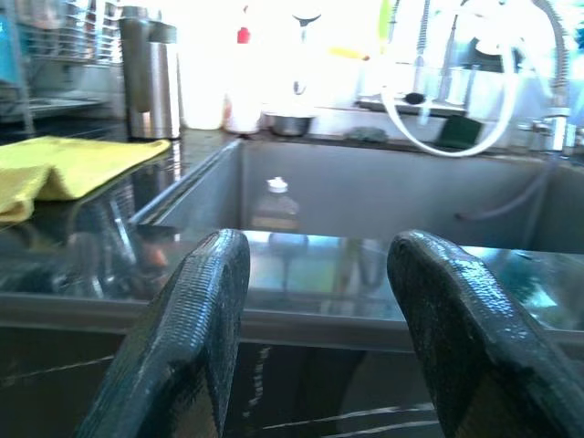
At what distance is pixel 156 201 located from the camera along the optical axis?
0.884ft

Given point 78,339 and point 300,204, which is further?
point 300,204

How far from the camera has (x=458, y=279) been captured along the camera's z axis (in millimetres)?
68

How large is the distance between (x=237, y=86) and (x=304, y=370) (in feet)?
1.679

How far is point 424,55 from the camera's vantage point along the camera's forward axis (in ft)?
2.041

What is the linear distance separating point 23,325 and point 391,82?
62.7 cm

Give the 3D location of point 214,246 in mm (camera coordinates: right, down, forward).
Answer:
(-18, 7, 83)

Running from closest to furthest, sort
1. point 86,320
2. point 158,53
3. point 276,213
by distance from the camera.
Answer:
point 86,320 → point 158,53 → point 276,213

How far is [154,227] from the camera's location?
220 millimetres

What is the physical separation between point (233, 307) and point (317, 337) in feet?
0.261

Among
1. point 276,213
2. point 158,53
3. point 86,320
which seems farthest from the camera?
point 276,213

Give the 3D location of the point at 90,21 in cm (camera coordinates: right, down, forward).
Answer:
(-26.7, -25.5, 48.8)

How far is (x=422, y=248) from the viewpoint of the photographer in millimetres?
81

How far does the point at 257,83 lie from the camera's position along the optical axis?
0.596 metres

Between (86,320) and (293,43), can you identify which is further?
(293,43)

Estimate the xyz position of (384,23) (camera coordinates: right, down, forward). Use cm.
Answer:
(14.6, -30.5, 58.5)

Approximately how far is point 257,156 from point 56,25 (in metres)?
0.308

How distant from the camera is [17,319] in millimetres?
151

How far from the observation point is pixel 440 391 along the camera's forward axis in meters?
0.073

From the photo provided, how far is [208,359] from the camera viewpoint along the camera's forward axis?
0.060 m

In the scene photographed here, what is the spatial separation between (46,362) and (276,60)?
0.578 meters

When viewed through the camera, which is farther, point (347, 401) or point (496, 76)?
point (496, 76)

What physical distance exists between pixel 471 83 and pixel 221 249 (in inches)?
26.22
